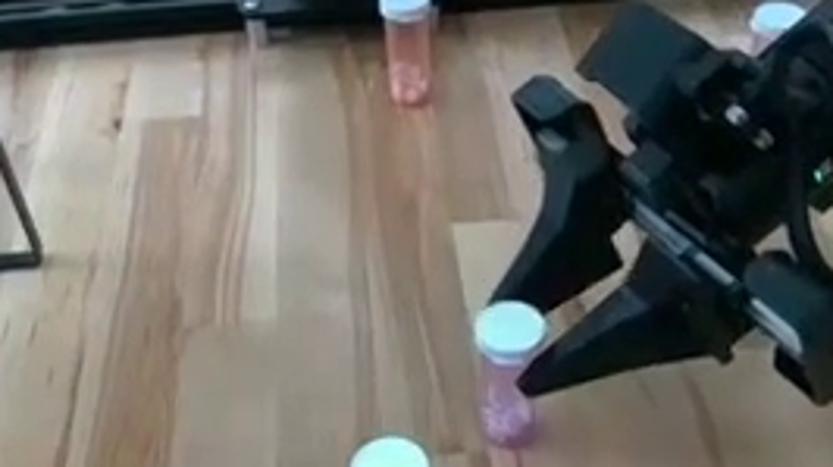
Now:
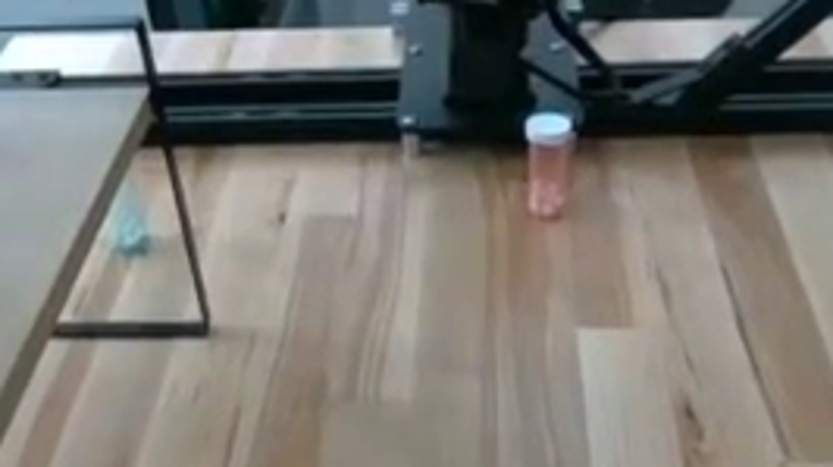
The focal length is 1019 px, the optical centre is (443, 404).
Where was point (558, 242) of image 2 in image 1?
[426, 131]
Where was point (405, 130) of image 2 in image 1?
[249, 16]
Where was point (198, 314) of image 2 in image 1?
[26, 243]
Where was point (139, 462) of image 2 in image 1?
out of view
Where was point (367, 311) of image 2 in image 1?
[220, 224]
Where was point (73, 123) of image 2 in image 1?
out of view
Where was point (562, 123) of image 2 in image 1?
out of view
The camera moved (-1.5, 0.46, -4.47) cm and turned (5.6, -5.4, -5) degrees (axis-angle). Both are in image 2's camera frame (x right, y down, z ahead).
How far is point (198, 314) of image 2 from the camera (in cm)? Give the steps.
Same point in image 1: (26, 243)
Lens distortion: small
Corrected for the turn = (26, 243) rotated by (-5.6, 5.4, 5) degrees = (149, 317)
Parallax in x = 149 − 198 = -49 px
Pixels from centre = 149 − 443 = -294 px
Depth = (focal length × move right − pixels from centre × move ahead) / parallax = (1019 × (-1.5) − (-294) × (-4.47)) / (-49) = (-1528.5 − 1314.18) / (-49) = -2842.68 / (-49) = 58.0 cm
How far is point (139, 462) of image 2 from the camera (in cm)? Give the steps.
Same point in image 1: out of view, so can't triangulate
Depth by eye ≈ 49.3 cm
